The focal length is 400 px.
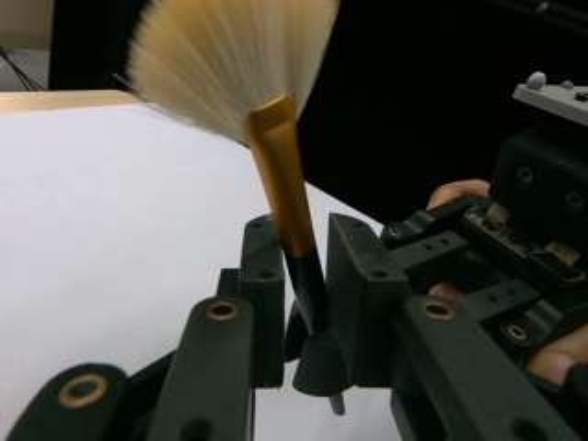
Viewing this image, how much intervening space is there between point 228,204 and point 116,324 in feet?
0.650

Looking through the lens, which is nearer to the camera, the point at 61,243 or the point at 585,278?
the point at 585,278

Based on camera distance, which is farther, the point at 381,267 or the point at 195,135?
the point at 195,135

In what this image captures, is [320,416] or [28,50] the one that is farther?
[28,50]

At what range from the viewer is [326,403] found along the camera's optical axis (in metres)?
0.256

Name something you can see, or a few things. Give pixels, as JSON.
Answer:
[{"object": "brush", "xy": [278, 157]}]

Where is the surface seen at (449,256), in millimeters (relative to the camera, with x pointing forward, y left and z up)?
(166, -63, -15)

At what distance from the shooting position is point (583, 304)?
0.459 feet

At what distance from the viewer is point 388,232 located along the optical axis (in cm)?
16.6

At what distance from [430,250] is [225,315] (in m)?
0.113

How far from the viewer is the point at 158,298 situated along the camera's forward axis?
276 millimetres

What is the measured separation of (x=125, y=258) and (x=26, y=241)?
6.8 centimetres

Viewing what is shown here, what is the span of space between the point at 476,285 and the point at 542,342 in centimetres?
4.2

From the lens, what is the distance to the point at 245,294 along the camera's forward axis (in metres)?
0.077

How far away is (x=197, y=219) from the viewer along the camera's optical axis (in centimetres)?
37.6

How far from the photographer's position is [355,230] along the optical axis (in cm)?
10.1

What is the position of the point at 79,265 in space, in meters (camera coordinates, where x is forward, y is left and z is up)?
(0.273, 0.151, -0.032)

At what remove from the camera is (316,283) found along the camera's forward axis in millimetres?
107
